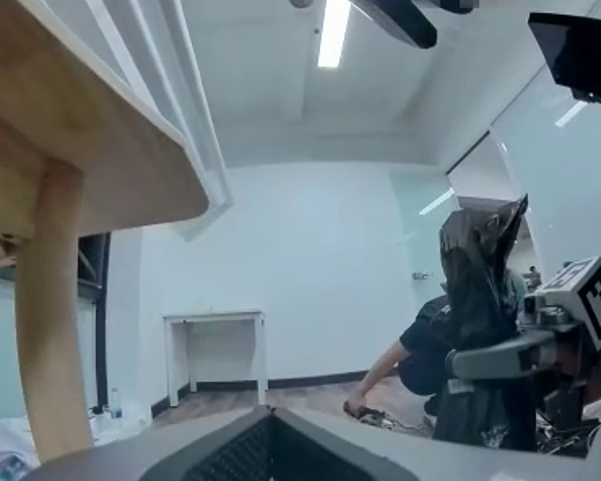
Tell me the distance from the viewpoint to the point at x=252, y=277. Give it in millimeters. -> About 2610 millimeters.
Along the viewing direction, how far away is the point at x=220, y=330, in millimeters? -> About 2344 millimeters.
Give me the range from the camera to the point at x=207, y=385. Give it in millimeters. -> About 2117 millimeters.
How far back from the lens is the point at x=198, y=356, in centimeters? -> About 222.2 centimeters.
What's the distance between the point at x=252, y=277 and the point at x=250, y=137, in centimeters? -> About 202.9 centimeters.
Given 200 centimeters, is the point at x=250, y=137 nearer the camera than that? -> No.
